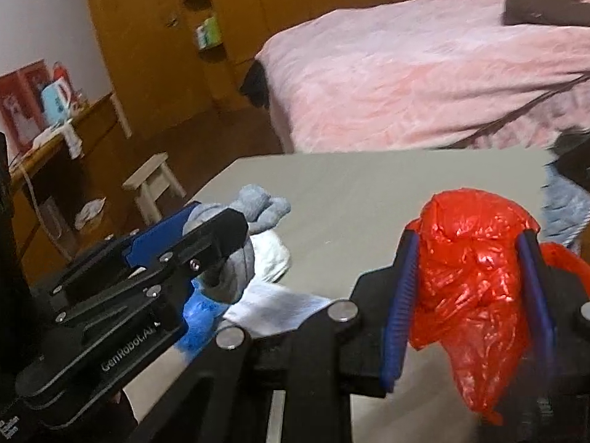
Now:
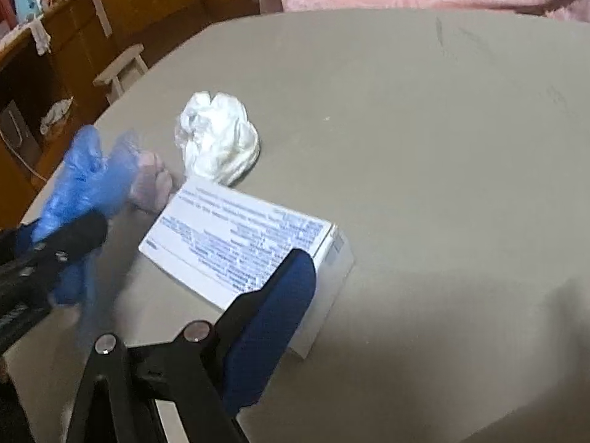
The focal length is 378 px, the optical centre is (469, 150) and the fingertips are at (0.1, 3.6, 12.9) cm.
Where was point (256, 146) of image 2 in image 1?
[288, 260]
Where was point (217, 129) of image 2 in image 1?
[262, 250]
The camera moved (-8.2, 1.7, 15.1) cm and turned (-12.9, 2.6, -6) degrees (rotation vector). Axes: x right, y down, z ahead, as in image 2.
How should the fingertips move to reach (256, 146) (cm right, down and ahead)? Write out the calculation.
Same point in image 1: (288, 260)
Lens distortion: too large to triangulate
Estimated depth ~ 21.6 cm
Right of the camera ~ -13.8 cm
Down from the camera ~ -0.2 cm
From the fingertips = (right, down, depth) - fingertips = (-13.8, -0.2, 21.6) - (0.1, 3.6, 12.9) = (-13.9, -3.8, 8.7) cm
Between the fingers? no
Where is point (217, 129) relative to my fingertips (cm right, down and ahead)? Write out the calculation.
Same point in image 1: (262, 250)
Lens distortion: too large to triangulate
Estimated depth ~ 19.4 cm
Right of the camera ~ -15.5 cm
Down from the camera ~ -1.3 cm
From the fingertips = (right, down, depth) - fingertips = (-15.5, -1.3, 19.4) - (0.1, 3.6, 12.9) = (-15.6, -4.9, 6.5) cm
Between the fingers? no
